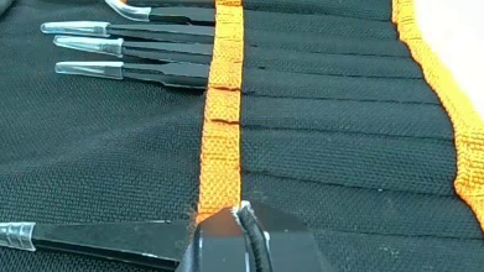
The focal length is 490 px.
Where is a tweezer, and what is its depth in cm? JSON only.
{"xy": [157, 51], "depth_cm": 17.0}
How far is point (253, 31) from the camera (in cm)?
17.8
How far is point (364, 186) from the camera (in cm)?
12.8
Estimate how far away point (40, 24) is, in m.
0.187
